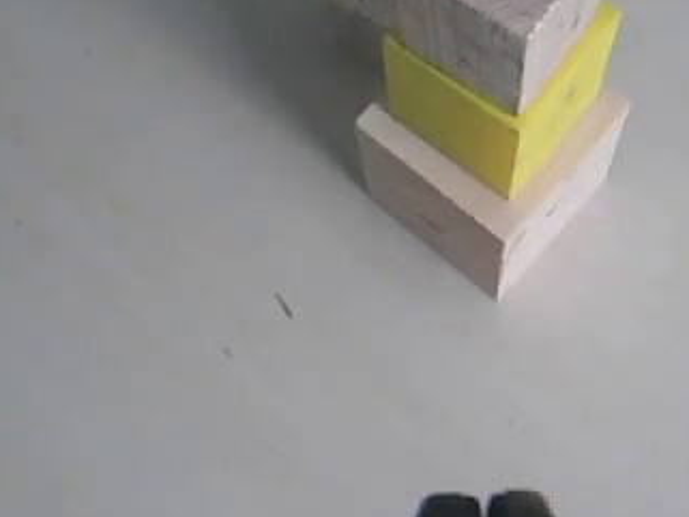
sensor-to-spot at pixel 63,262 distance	51 centimetres
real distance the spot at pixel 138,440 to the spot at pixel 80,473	3 centimetres
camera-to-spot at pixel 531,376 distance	47 centimetres
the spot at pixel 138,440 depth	48 centimetres
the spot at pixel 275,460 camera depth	47 centimetres
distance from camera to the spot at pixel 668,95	51 centimetres
